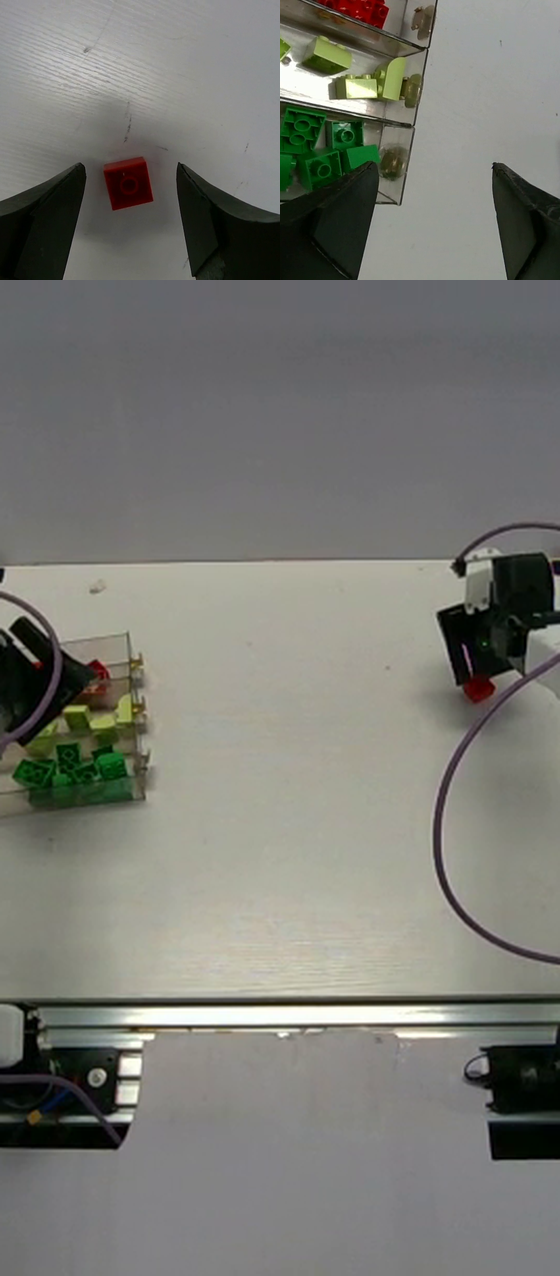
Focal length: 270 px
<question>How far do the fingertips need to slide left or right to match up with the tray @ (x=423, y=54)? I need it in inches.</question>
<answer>left by 0.6</answer>
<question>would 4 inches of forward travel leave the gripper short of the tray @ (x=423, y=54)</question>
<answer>yes</answer>
